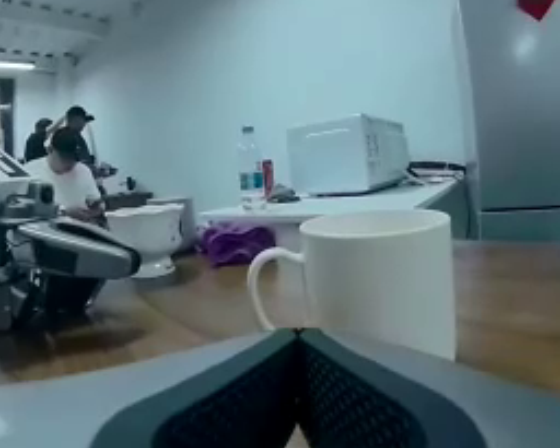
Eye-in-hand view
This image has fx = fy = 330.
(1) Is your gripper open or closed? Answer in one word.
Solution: Closed
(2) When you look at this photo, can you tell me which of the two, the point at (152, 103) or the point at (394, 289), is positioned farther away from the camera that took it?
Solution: The point at (152, 103).
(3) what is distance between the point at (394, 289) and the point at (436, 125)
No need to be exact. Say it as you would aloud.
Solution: One hundred fifty-four centimetres.
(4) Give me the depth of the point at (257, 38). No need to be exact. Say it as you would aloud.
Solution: One hundred ninety-seven centimetres.
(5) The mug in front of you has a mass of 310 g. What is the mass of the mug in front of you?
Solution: The mug has a mass of 310 g.
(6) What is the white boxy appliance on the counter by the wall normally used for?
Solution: Heating food
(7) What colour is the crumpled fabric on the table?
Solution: Purple
